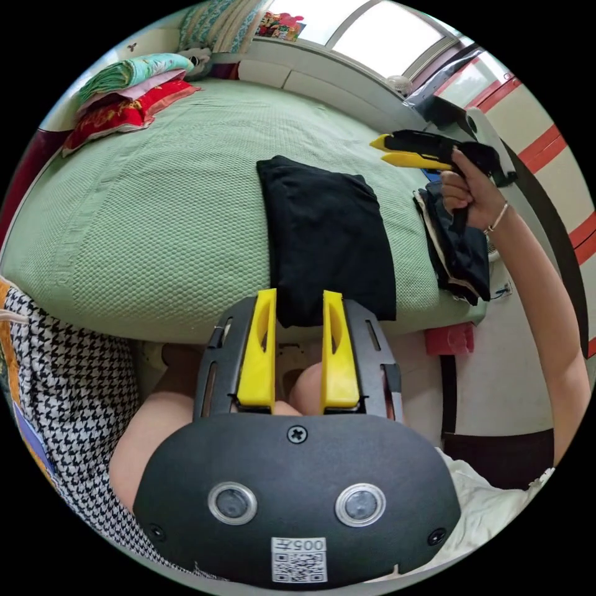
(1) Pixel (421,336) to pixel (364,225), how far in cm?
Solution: 110.2
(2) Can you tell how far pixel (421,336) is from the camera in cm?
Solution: 104.5
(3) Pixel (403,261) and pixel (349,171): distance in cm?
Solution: 28.5
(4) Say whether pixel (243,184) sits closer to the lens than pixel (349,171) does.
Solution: Yes.
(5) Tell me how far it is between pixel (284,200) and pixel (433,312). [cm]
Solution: 44.1
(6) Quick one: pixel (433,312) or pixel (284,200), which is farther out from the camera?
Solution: pixel (433,312)
